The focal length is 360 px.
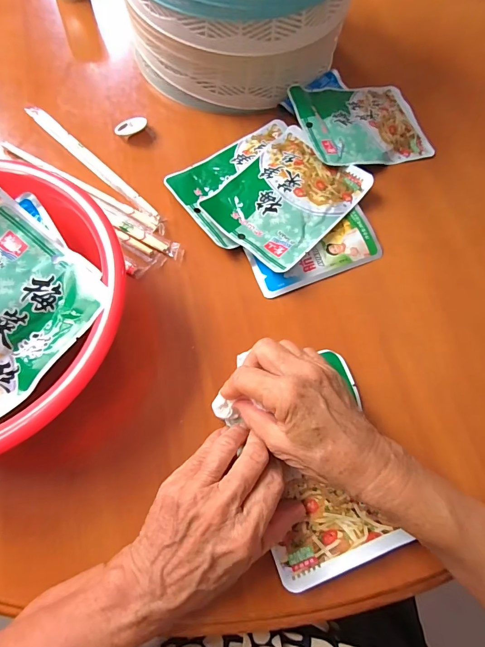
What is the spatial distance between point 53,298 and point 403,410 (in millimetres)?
290

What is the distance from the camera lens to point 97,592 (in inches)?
8.90

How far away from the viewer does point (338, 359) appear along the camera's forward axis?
31.1 cm

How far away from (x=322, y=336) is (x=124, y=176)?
261 millimetres

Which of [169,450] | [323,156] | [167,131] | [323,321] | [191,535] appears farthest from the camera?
[167,131]

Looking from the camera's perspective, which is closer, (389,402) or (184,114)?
(389,402)

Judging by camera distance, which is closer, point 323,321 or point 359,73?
point 323,321

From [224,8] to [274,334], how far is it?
29.5cm

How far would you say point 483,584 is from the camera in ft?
0.72

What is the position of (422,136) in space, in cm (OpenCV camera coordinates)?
(20.5, -21.4, 41.0)

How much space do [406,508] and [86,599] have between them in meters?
0.20

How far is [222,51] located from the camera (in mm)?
357

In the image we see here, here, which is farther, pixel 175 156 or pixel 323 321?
pixel 175 156

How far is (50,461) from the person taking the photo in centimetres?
28.1

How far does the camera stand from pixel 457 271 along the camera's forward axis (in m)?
0.35

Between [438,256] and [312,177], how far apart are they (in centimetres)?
14.8

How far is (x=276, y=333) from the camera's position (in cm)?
32.2

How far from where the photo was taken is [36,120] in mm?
395

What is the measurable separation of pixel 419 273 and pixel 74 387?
0.32m

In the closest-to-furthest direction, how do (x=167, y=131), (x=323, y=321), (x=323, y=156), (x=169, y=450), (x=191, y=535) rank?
(x=191, y=535) < (x=169, y=450) < (x=323, y=321) < (x=323, y=156) < (x=167, y=131)

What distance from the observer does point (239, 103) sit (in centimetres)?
40.4

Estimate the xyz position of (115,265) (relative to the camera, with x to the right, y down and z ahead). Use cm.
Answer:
(-9.4, -4.3, 26.4)

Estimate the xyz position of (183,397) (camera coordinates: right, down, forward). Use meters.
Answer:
(-0.049, 0.062, 0.300)
